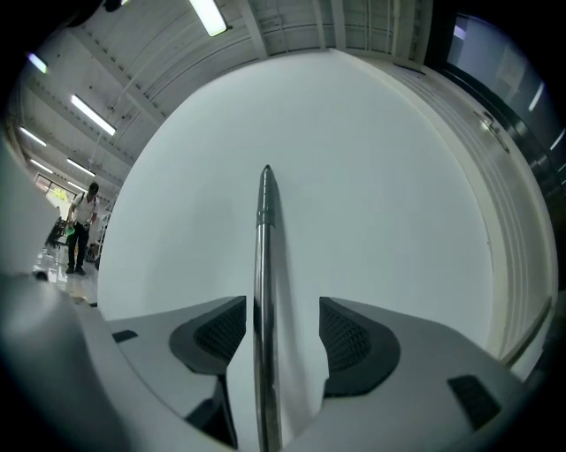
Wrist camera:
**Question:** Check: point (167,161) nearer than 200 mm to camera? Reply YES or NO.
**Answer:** NO

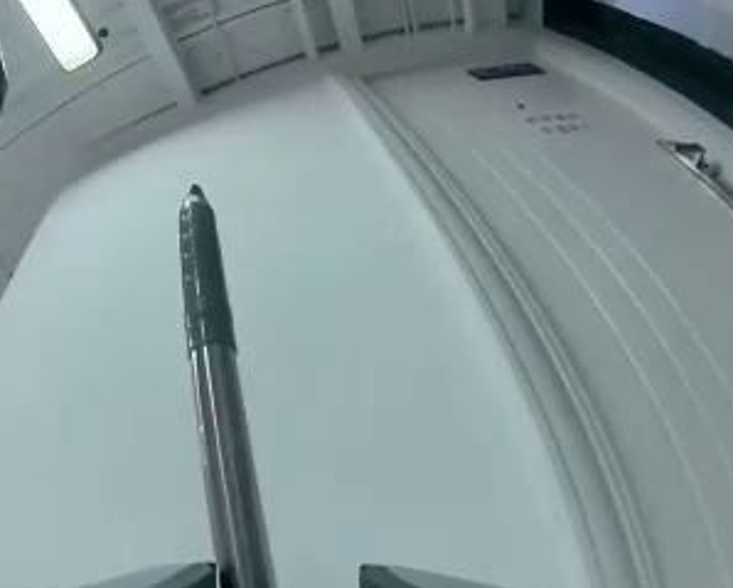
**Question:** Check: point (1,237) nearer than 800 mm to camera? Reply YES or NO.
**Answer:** NO

